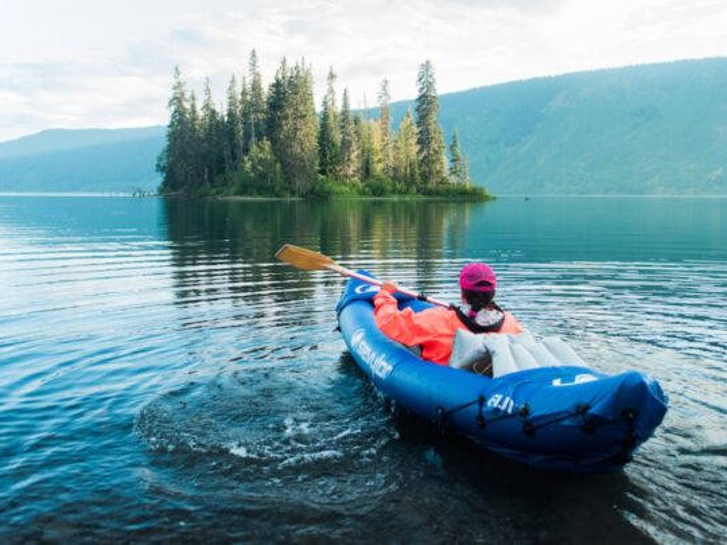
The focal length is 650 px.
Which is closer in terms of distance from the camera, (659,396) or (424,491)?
(659,396)

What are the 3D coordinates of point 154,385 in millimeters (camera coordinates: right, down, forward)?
(-2862, 1549, 9034)

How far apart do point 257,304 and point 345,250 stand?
428 inches

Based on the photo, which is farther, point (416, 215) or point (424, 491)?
point (416, 215)

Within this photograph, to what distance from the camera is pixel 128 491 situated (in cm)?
607

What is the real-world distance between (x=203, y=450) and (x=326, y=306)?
7.88 metres

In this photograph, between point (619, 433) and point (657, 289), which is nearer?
point (619, 433)

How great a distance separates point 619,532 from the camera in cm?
528

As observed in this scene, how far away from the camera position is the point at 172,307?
46.7 feet

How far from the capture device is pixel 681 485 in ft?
19.6

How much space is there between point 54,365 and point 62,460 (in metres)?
3.61

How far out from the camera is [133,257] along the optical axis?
23204mm

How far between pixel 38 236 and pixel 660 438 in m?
31.8

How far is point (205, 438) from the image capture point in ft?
23.7

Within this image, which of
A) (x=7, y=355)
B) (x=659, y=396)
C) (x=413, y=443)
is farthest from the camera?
(x=7, y=355)

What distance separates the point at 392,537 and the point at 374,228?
3172 centimetres

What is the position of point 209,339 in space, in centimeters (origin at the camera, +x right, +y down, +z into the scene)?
(-269, 118, 1147)

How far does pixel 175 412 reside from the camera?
798cm

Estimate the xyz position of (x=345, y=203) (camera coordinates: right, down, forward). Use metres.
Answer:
(-1.98, -7.57, 71.68)

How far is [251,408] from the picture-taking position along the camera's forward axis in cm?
812

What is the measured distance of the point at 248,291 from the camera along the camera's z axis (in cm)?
1624

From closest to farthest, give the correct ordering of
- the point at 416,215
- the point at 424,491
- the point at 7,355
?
the point at 424,491 < the point at 7,355 < the point at 416,215

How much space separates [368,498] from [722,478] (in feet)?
11.2
